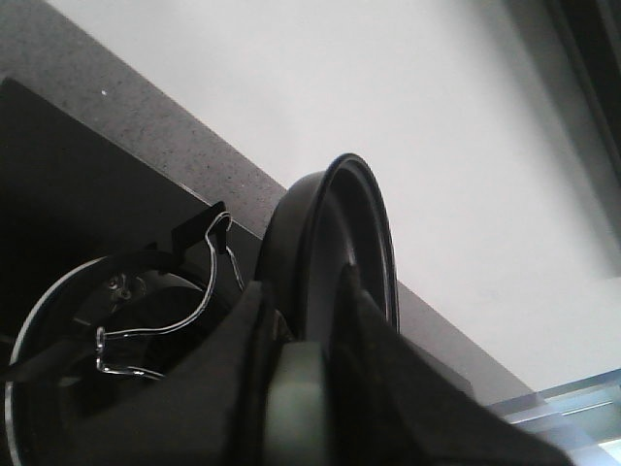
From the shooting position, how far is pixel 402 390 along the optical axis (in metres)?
0.07

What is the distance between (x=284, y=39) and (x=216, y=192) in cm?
14.8

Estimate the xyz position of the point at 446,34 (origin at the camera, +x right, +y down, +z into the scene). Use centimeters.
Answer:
(11.7, -15.3, 41.3)

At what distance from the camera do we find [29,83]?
32.3 centimetres

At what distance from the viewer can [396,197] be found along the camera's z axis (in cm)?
57.5

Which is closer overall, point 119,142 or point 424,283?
point 119,142

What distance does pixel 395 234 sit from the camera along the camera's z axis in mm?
631

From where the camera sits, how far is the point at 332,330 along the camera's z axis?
117 millimetres

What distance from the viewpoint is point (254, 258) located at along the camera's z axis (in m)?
0.44

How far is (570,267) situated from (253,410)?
0.75 metres

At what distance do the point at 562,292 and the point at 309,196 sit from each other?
0.73m

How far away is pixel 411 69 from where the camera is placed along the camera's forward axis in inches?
17.23

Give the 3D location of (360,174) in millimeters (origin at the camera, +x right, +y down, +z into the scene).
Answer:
(26, -20, 254)

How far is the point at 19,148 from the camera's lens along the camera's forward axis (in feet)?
0.96

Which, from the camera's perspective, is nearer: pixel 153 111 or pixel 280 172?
pixel 153 111

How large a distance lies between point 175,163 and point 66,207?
121 millimetres

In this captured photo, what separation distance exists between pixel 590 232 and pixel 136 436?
2.346 ft

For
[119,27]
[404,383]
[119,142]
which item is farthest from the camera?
[119,27]

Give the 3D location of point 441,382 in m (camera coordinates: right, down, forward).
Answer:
(0.021, 0.027, 0.076)

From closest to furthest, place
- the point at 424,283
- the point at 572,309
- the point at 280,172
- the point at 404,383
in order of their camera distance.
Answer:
the point at 404,383, the point at 280,172, the point at 424,283, the point at 572,309

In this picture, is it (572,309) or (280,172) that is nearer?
(280,172)

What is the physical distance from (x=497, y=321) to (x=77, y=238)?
29.20 inches

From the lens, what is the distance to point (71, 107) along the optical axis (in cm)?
34.4
